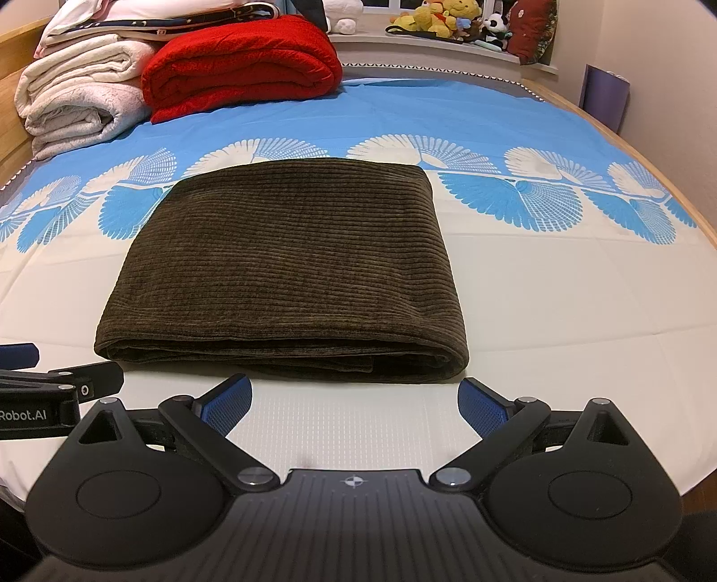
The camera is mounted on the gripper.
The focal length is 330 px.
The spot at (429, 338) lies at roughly 23.1cm from the camera.
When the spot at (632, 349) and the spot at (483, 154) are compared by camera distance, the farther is the spot at (483, 154).
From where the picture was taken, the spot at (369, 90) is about 85.9cm away.
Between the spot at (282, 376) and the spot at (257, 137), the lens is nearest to the spot at (282, 376).
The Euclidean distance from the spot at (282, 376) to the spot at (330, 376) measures 3.7cm.
